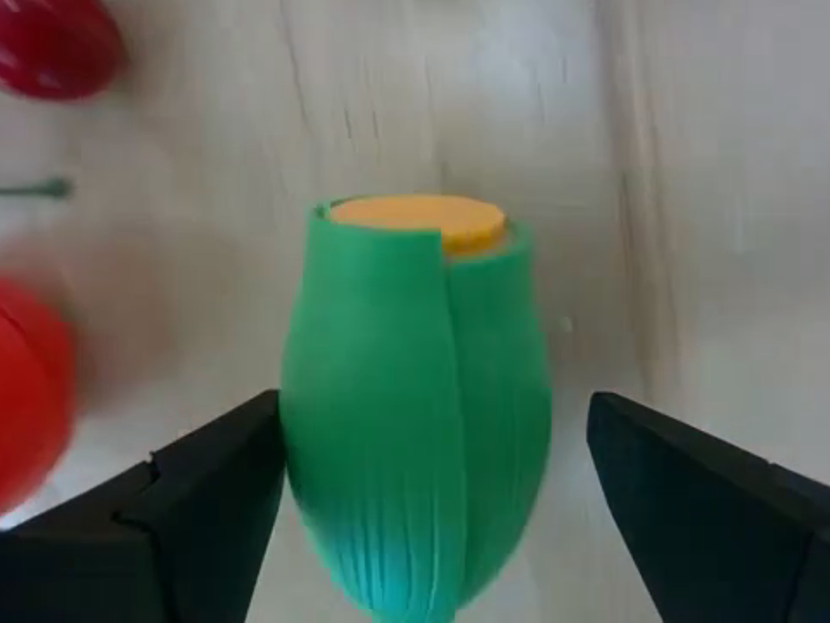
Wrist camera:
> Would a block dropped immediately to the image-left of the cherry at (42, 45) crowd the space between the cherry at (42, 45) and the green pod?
no
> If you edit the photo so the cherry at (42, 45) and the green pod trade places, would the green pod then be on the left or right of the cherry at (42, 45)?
left
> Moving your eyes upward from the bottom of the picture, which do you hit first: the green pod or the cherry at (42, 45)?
the green pod
